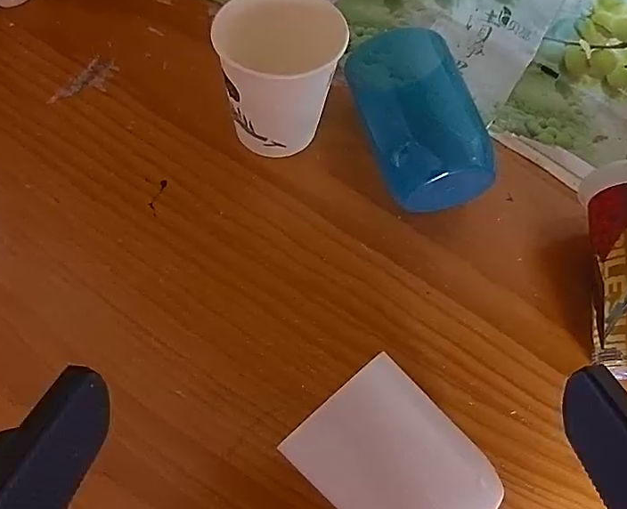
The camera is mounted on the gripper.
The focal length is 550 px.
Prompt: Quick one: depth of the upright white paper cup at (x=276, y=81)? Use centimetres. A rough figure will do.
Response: 26 cm.

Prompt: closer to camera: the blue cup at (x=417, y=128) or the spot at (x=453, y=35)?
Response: The blue cup at (x=417, y=128).

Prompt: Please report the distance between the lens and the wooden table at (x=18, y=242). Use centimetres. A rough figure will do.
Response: 30 cm.

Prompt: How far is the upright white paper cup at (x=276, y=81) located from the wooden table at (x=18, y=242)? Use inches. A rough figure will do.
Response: 7 in.

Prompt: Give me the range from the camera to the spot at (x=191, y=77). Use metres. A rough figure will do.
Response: 0.36 m.

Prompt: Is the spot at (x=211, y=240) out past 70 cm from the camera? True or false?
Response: False.

